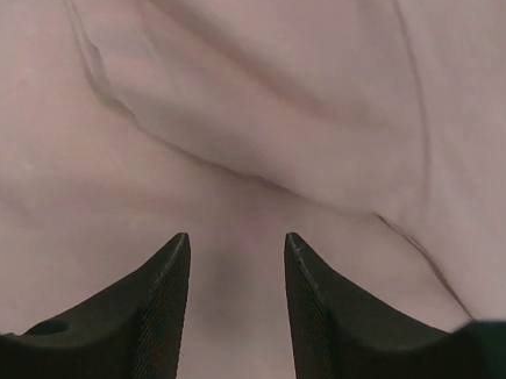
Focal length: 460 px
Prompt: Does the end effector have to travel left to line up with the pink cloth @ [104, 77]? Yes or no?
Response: yes

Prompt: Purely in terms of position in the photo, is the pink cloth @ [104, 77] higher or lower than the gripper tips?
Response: The pink cloth @ [104, 77] is higher in the photo.

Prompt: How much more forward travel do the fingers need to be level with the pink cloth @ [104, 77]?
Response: 8.3 cm from the fingertips.

